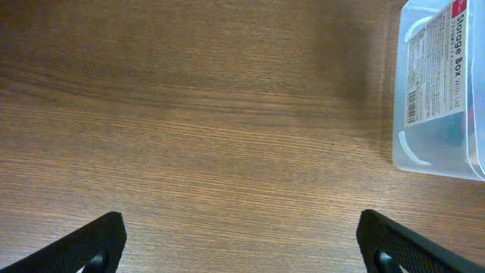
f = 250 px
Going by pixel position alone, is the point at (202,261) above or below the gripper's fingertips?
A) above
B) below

B

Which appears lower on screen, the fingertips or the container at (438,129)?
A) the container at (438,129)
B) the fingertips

B

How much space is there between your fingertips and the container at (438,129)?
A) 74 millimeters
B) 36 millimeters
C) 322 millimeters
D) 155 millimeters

D

